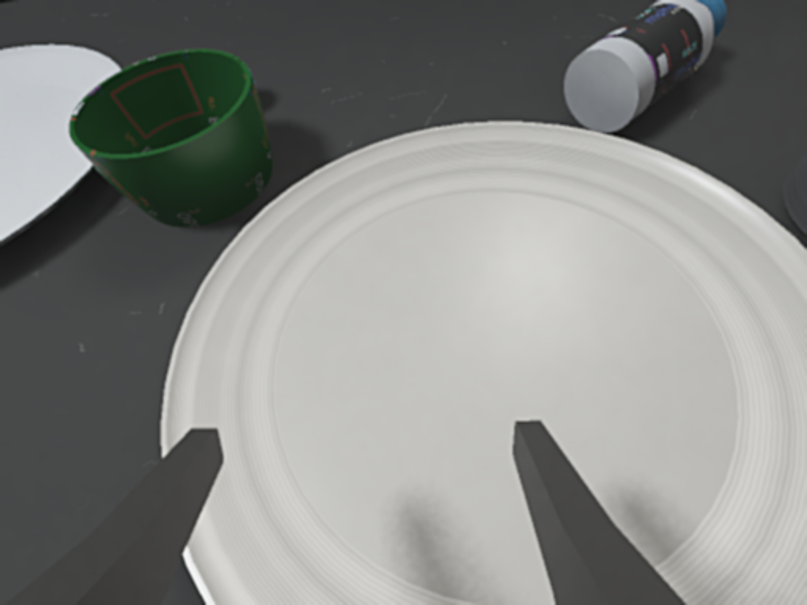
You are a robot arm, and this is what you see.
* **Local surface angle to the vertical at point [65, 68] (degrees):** 64
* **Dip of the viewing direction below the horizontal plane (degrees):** 55
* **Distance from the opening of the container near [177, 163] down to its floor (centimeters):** 5.4
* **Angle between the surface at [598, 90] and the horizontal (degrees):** 90
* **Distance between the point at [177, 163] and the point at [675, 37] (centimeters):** 27.2
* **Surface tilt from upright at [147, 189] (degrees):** 6
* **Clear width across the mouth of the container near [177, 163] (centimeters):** 9.4
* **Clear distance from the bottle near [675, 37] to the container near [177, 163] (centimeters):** 17.9
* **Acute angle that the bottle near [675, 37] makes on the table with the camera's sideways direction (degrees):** 41
